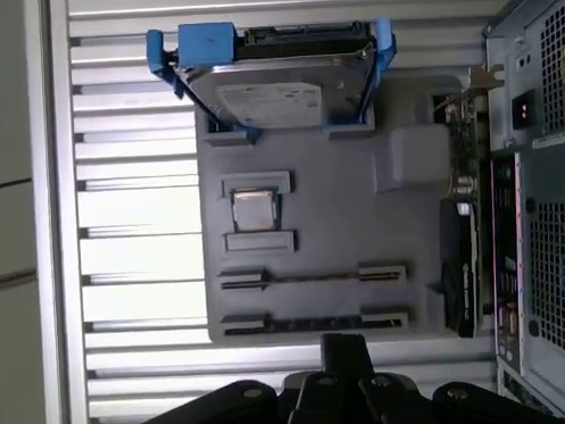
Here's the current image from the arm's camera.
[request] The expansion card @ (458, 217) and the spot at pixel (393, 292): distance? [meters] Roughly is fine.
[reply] 0.10
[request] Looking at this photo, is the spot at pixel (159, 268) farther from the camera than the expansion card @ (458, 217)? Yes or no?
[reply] yes
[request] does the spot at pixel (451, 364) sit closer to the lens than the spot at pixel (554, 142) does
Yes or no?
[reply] no
